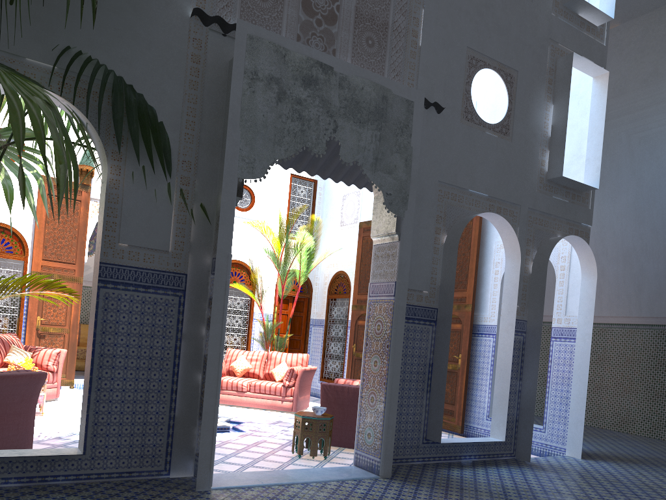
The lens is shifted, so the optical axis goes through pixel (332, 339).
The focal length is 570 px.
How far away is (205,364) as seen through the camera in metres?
3.12

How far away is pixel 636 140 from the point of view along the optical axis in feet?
23.2

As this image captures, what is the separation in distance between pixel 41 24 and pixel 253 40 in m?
0.99

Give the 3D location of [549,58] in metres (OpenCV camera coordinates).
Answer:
(1.74, -2.25, 4.56)

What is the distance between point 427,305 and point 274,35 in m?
1.95

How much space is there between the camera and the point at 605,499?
11.3 feet

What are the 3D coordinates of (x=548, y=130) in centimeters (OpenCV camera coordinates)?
(174, -169, 459)

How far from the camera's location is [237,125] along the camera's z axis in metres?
2.90

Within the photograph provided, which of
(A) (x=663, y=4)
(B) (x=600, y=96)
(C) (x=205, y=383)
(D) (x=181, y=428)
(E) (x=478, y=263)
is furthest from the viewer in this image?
(A) (x=663, y=4)

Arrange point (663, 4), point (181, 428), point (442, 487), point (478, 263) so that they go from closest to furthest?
point (181, 428)
point (442, 487)
point (478, 263)
point (663, 4)

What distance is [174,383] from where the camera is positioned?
10.1 feet

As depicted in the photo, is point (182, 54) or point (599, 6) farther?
point (599, 6)

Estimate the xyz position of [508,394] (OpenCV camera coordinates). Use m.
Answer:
(1.32, 0.41, 4.28)

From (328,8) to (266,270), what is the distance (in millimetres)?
5118

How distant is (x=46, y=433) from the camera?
14.4 feet

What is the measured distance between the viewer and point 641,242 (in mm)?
6908

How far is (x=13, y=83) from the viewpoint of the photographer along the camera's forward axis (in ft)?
7.70

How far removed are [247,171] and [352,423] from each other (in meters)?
2.42

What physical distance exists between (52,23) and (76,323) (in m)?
4.86

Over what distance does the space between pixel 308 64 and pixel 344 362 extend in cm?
532

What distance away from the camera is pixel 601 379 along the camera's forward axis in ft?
23.7

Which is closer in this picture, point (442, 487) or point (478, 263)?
point (442, 487)

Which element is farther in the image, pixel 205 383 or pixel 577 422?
pixel 577 422
